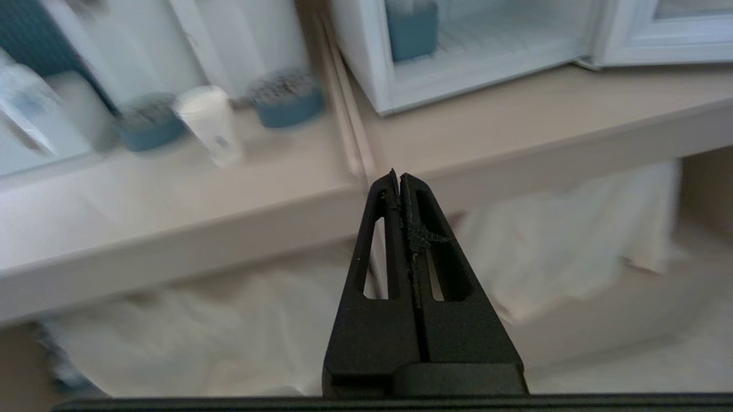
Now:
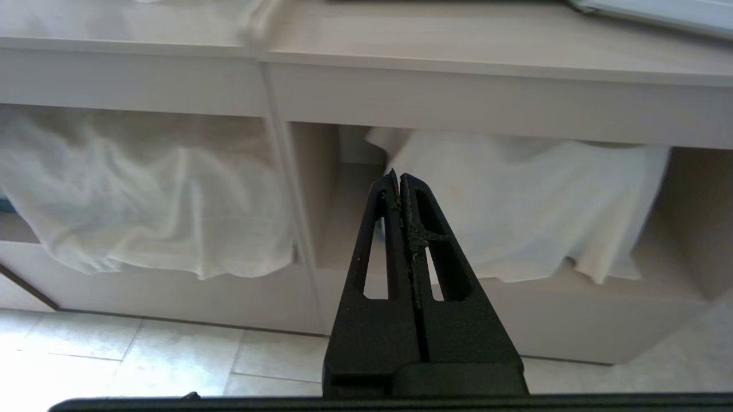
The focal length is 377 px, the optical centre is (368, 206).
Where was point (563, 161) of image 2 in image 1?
[602, 183]
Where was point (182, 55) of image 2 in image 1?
[299, 207]
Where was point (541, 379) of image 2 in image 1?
[624, 372]
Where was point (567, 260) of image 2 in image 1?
[623, 259]
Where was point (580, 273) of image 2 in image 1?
[637, 267]
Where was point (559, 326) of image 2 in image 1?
[628, 319]
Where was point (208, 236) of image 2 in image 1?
[300, 349]
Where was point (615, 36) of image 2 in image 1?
[635, 85]
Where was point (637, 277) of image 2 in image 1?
[687, 256]
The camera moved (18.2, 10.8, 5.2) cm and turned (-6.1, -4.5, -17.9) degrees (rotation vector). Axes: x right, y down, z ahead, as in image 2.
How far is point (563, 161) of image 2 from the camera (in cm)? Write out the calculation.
Same point in image 1: (602, 183)
Lens distortion: small
With the camera's turn undone = (602, 183) rotated by (6.1, 4.5, 17.9) degrees = (647, 223)
Shift in x = 647 - 563 = 84 px
Pixels from centre = 647 - 368 = 279 px
Depth = (focal length * move right - pixels from centre * move ahead) / shift = (377 * 18.2 - 279 * 5.2) / 84 = (6861.4 - 1450.8) / 84 = 5410.6 / 84 = 64.4 cm
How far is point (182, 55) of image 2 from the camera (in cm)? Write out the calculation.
Same point in image 1: (299, 207)
Lens distortion: small
With the camera's turn undone = (299, 207) rotated by (6.1, 4.5, 17.9) degrees = (338, 151)
Shift in x = 338 - 182 = 156 px
Pixels from centre = 338 - 368 = -30 px
Depth = (focal length * move right - pixels from centre * move ahead) / shift = (377 * 18.2 - (-30) * 5.2) / 156 = (6861.4 - (-156)) / 156 = 7017.4 / 156 = 45.0 cm
